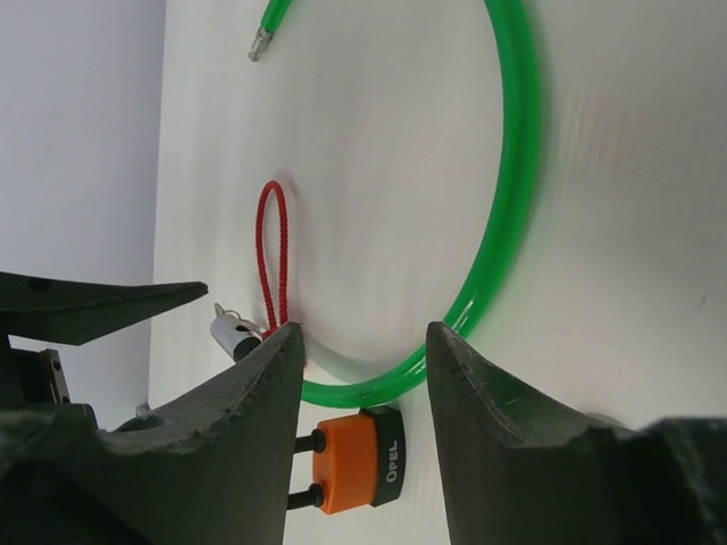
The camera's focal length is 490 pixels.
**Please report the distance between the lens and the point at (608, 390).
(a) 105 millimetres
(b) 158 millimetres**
(b) 158 millimetres

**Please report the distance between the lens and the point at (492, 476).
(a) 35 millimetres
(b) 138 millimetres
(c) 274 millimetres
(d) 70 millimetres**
(d) 70 millimetres

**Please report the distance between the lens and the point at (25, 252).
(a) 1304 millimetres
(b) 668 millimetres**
(b) 668 millimetres

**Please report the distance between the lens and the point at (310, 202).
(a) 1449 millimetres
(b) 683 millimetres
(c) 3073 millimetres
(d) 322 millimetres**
(d) 322 millimetres

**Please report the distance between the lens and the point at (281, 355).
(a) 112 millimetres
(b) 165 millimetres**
(a) 112 millimetres

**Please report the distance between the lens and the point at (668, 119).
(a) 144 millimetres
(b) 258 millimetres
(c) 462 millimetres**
(a) 144 millimetres

